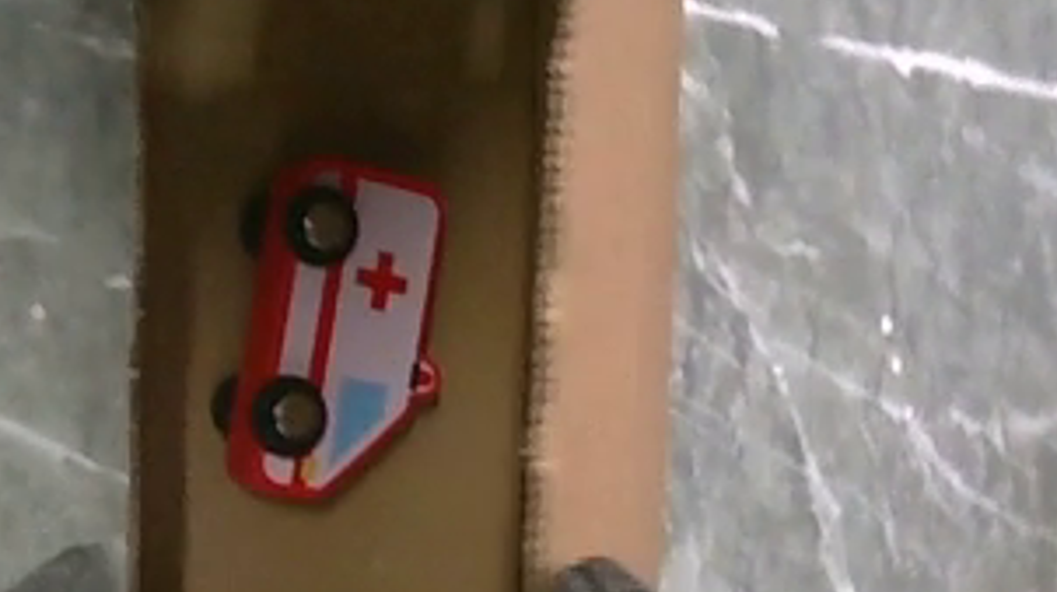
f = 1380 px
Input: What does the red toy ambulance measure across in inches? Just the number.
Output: 1.5
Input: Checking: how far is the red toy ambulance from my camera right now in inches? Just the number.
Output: 11.0
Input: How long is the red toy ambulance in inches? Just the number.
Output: 2.7
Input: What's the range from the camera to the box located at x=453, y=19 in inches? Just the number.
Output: 11.9
